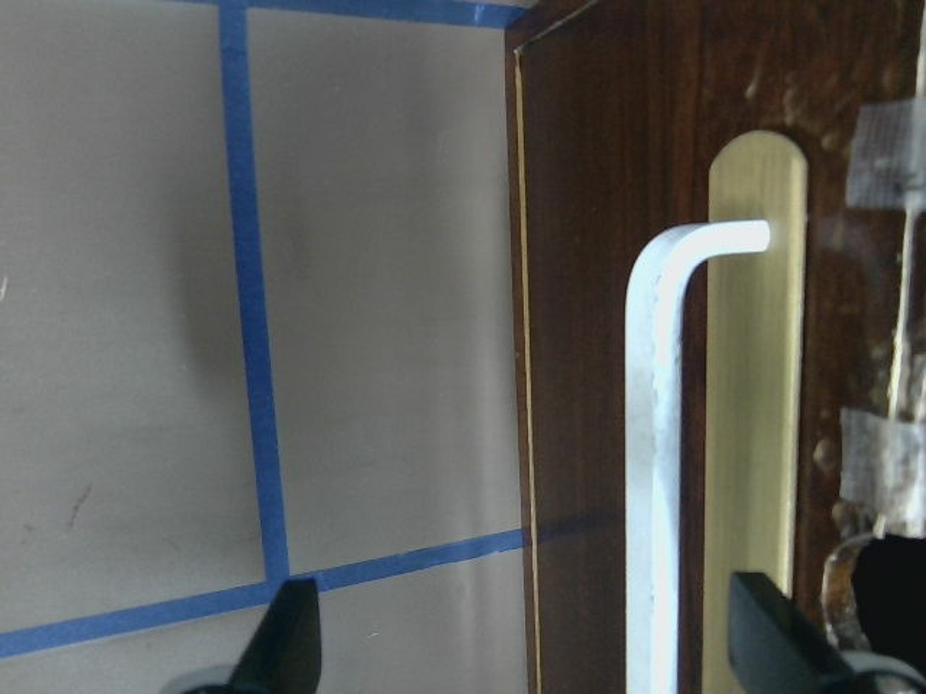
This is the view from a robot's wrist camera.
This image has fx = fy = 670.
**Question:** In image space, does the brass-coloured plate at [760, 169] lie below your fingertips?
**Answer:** No.

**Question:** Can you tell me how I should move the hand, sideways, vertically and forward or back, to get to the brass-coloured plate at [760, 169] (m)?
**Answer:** Right 0.057 m / up 0.099 m / forward 0.009 m.

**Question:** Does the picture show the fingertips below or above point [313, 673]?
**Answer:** Above.

